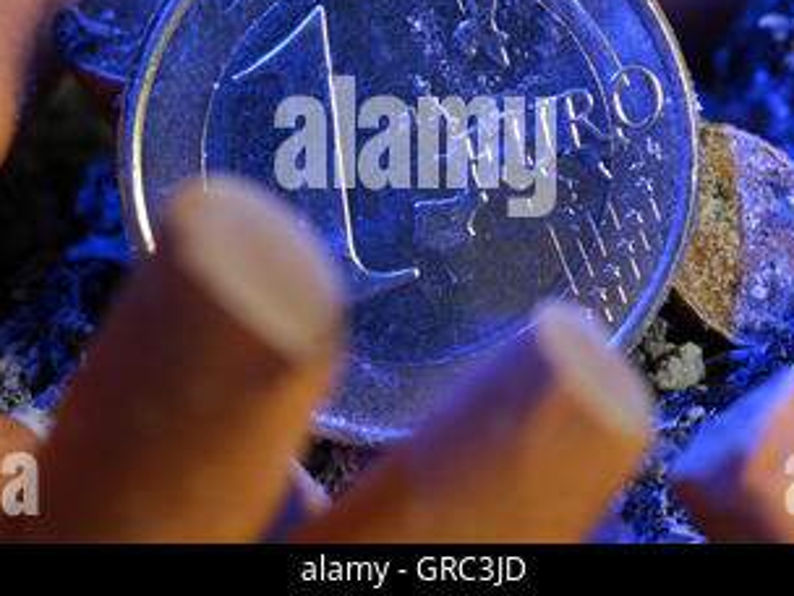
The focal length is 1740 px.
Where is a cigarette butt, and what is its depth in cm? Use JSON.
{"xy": [197, 380], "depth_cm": 5.5}
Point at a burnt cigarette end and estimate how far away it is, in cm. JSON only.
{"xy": [748, 236], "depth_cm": 7.9}
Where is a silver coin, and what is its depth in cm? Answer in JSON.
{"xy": [453, 184], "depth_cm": 7.5}
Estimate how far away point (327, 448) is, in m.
0.08
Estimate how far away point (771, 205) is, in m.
0.08
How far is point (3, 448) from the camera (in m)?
0.07
